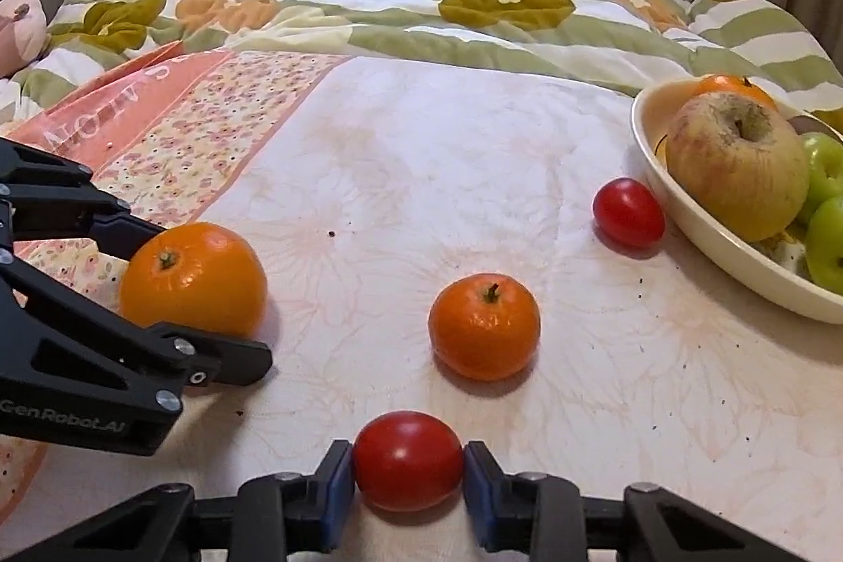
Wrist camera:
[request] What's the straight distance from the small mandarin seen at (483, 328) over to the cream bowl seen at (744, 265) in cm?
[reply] ~12.1 cm
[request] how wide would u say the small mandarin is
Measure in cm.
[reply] ~4.0 cm
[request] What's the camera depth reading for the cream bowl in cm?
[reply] ~18.3 cm
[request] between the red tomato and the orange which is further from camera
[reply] the orange
